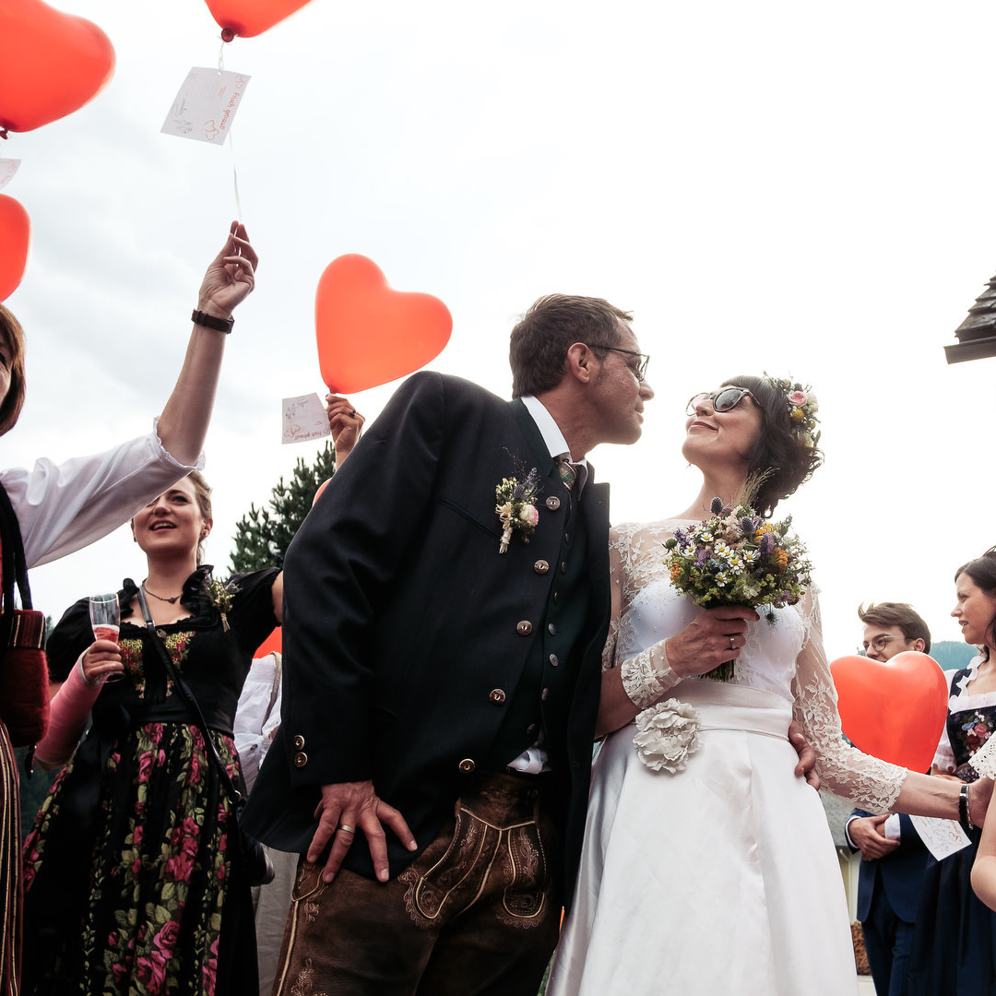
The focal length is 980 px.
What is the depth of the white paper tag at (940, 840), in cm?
325.4
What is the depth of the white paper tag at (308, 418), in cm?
344.1
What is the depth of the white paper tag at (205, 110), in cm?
270.9
